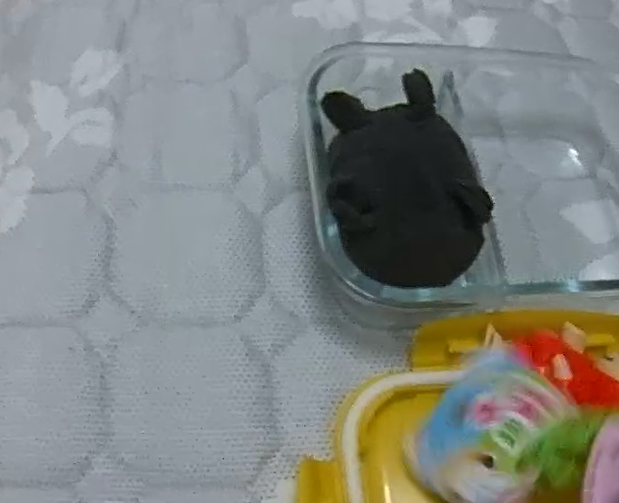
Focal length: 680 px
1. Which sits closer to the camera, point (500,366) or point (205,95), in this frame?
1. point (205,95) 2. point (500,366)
2
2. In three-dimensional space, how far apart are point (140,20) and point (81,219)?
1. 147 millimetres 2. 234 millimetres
1
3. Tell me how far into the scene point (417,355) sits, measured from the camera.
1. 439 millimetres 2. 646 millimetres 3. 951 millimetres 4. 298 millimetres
4
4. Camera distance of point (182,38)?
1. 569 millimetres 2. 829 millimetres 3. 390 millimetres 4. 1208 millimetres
3
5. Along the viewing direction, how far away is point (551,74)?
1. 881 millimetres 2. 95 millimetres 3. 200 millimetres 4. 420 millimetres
4
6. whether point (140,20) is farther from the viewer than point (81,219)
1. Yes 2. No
1
